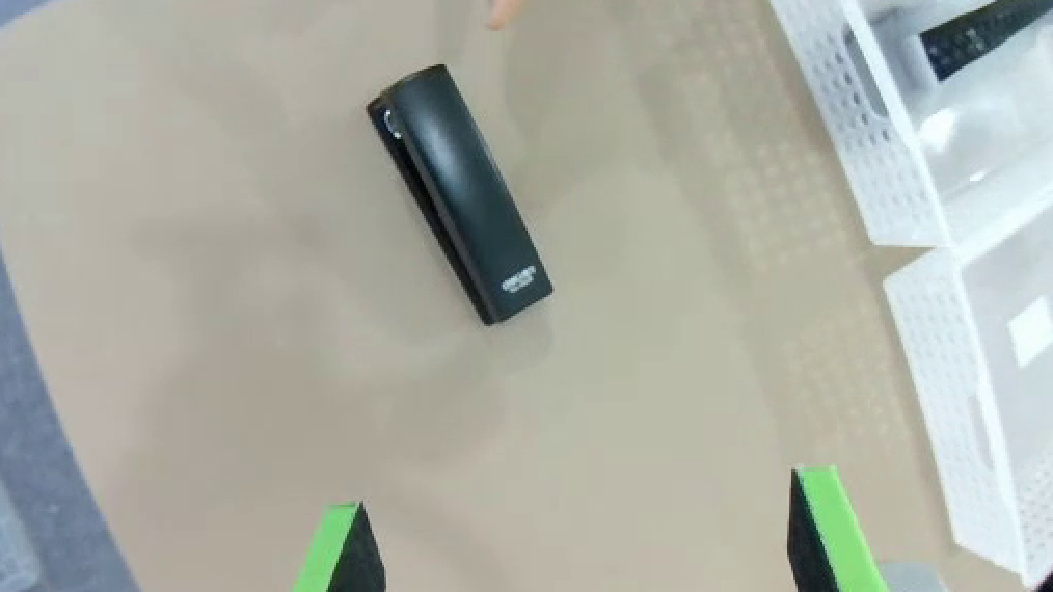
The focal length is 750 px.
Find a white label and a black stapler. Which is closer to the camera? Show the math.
White label: pixel (1033, 327), depth: about 44.9 cm
Black stapler: pixel (424, 123), depth: about 30.0 cm
Compare the depths: 30.0 < 44.9
Closer to the camera: black stapler
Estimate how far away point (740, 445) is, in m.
0.390
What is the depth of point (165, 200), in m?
0.325
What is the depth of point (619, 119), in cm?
37.9
